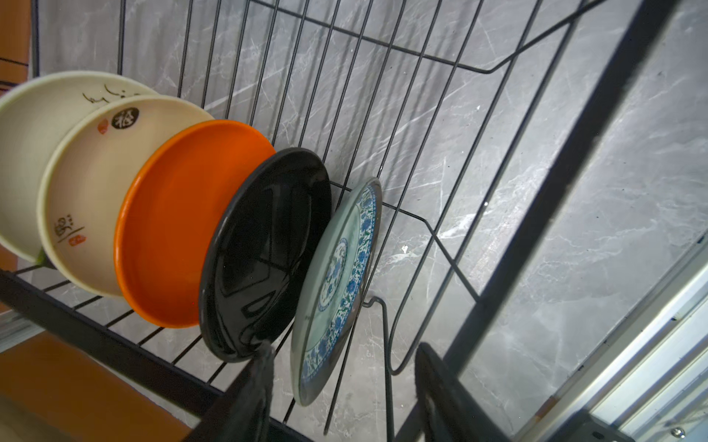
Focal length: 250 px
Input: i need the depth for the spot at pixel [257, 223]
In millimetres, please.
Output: ~150 mm
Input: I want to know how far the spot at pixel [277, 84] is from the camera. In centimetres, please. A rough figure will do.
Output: ~25 cm
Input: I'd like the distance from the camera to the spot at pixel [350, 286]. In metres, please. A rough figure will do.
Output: ~0.20 m
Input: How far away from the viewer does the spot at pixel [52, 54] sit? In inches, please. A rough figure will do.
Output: ~12 in
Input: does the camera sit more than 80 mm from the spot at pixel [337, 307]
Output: yes
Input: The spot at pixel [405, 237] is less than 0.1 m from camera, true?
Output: no
